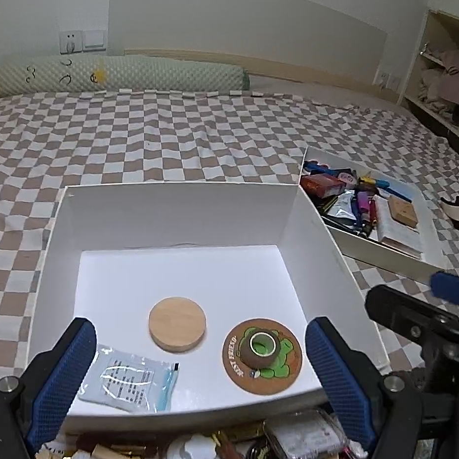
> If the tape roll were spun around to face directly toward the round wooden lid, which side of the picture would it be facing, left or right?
left
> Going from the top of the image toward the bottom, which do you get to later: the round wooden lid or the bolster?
the round wooden lid
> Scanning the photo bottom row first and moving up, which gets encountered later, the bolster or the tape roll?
the bolster
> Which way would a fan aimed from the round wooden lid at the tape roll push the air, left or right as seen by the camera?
right
